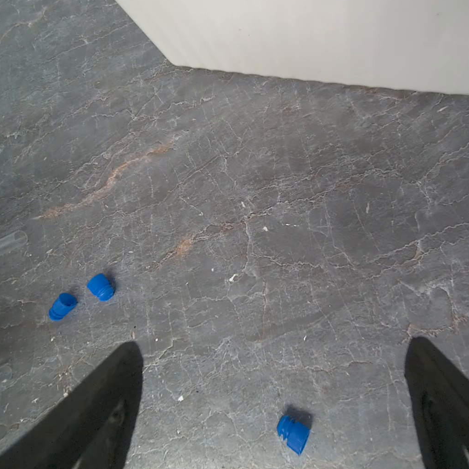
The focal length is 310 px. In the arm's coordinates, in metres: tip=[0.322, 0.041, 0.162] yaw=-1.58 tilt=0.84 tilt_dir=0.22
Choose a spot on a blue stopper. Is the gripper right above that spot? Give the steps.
Blue stopper: pixel (293, 432)
Going straight down, the gripper lands at: (321, 335)
Offset right in the picture ≈ -0.020 m
Offset up in the picture ≈ -0.057 m
Picture right, in the arm's axes = (cos(yaw), sin(yaw)) = (cos(-1.58), sin(-1.58)) = (-0.009, -1.000)
Picture up, in the arm's axes = (-sin(yaw), cos(yaw)) = (1.000, -0.009)
Move = offset right × picture right + offset up × picture up = -0.020 × (-0.009, -1.000) + (-0.057) × (1.000, -0.009) = (-0.057, 0.021) m
Goal = tip + move = (0.322, 0.041) + (-0.057, 0.021) = (0.265, 0.062) m
Length of the move = √((-0.057)² + 0.021²) = 0.061 m
Lined up (within 0.02 m)? 0.061 ≥ 0.02, so no
